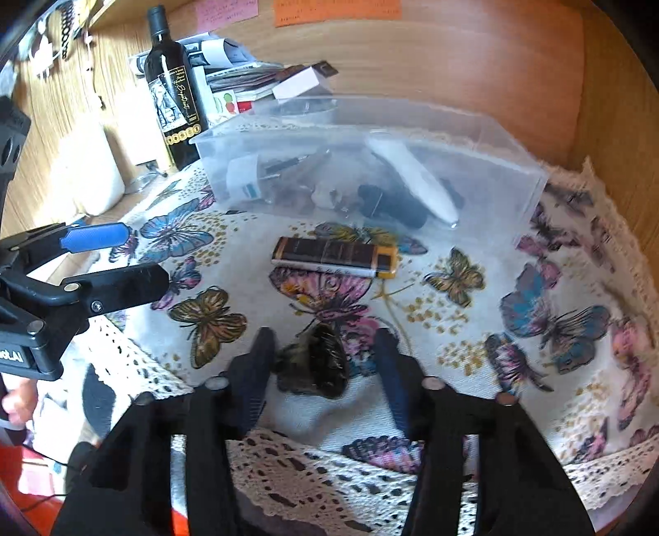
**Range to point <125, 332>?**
5.1 inches

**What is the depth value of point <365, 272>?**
5.8 inches

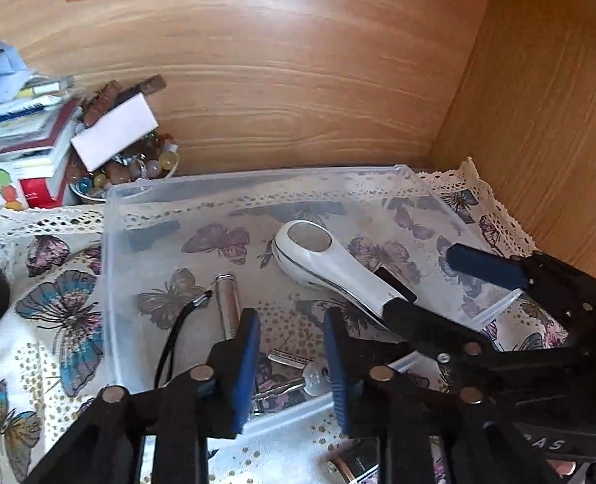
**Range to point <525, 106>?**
11.2 inches

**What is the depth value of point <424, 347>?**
4.4 inches

